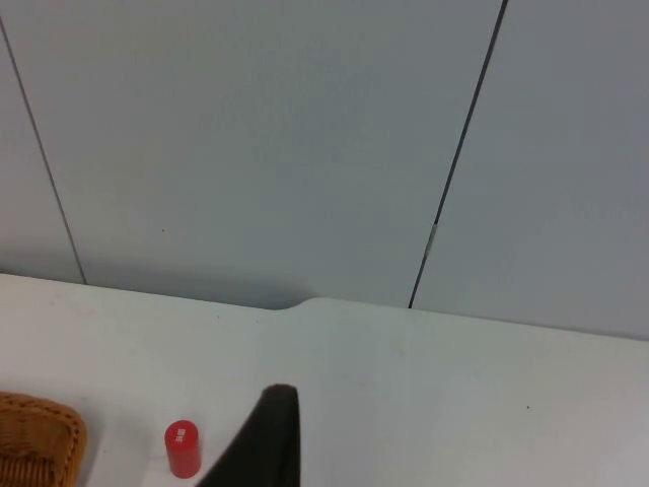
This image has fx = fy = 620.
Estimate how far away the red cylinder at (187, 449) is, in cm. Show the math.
True size ≈ 2.9 cm
Edge pixels: (166, 451), (199, 448)
Apparent size = √((199 − 166)² + (451 − 448)²) = 33 px
Distance = focal length × true size ÷ apparent size = 620 × 2.9 ÷ 33 = 54.5 cm
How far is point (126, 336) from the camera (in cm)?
69.1
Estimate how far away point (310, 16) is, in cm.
48.3
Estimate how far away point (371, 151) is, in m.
0.575
